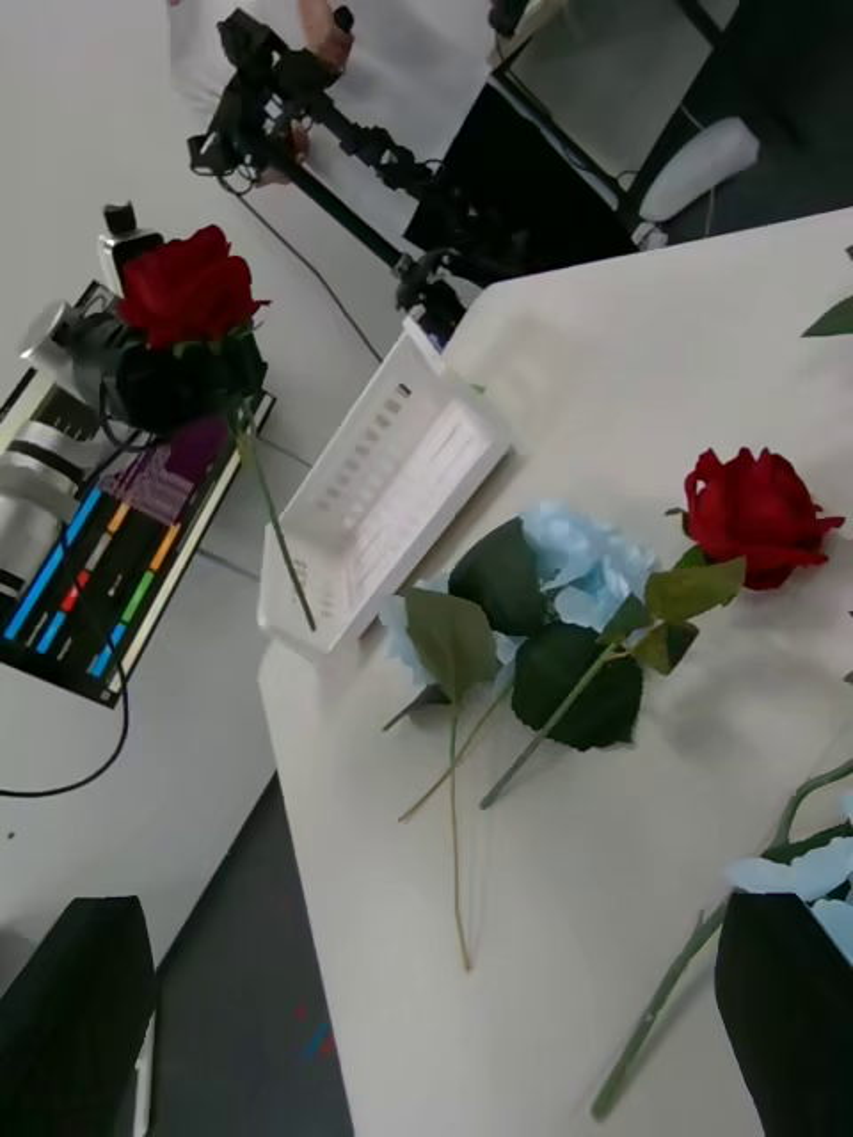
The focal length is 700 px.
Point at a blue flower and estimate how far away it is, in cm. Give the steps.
Location: (585, 571)
Endpoints: (556, 612), (597, 523)
Size in pixels = sqrt((597 - 556)^2 + (612 - 523)^2) = 98 px
Physical size: about 6.9 cm
Distance from the camera = focal length * physical size / size in pixels = 700 * 6.9 / 98 = 49.3 cm
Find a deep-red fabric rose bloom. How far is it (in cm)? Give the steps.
Location: (765, 510)
Endpoints: (700, 457), (799, 564)
Size in pixels = sqrt((799 - 700)^2 + (564 - 457)^2) = 146 px
Physical size: about 7.7 cm
Distance from the camera = focal length * physical size / size in pixels = 700 * 7.7 / 146 = 36.9 cm
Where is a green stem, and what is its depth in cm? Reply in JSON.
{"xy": [605, 658], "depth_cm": 43.4}
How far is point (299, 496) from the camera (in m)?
0.985
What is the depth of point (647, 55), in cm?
230.8
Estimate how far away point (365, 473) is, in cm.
98.3
